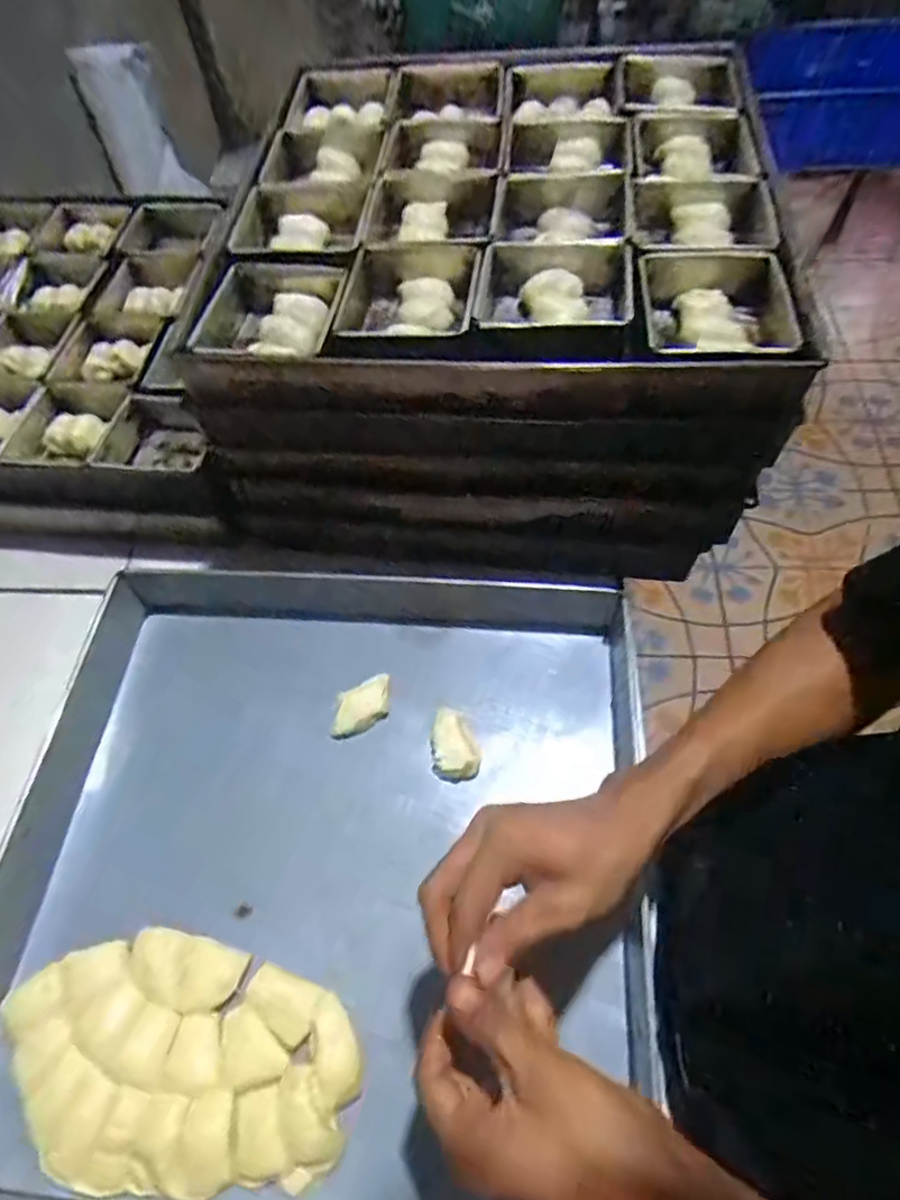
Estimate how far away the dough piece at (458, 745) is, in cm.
55.0
